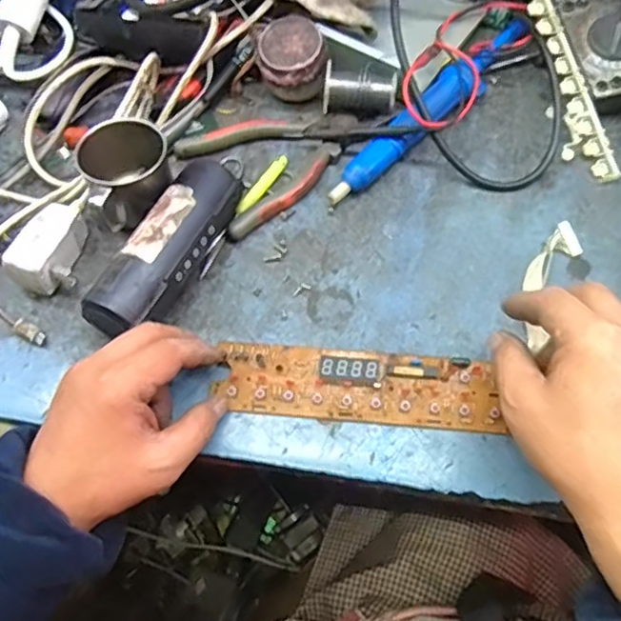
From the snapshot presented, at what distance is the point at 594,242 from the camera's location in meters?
0.503

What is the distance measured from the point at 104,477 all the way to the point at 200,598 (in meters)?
0.837

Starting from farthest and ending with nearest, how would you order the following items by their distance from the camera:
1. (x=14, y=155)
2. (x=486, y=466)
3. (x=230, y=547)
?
(x=230, y=547), (x=14, y=155), (x=486, y=466)

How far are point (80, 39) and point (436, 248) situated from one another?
0.388 m

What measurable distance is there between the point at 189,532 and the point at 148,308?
0.792 meters

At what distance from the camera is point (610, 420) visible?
1.012ft

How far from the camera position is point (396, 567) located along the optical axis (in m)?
0.616

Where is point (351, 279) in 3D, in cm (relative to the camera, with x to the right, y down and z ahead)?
(3.3, -2.5, 48.8)

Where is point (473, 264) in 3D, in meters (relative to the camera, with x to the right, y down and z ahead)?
(0.131, -0.037, 0.494)

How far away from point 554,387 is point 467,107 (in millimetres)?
327

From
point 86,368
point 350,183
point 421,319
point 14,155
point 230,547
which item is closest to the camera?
point 86,368

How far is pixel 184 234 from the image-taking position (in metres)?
0.455

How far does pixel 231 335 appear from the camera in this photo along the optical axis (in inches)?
18.29

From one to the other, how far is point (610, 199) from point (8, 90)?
0.572m

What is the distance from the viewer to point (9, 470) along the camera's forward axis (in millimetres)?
355

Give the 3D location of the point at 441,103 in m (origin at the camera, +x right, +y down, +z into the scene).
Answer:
(0.117, -0.185, 0.551)

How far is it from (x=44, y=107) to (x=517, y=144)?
42.6 cm

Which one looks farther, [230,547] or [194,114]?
[230,547]

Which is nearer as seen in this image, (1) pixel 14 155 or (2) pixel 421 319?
(2) pixel 421 319

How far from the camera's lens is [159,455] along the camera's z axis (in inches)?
14.51

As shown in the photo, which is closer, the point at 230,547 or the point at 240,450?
the point at 240,450

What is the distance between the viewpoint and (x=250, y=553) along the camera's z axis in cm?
112.7

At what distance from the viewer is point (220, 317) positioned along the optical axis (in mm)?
473
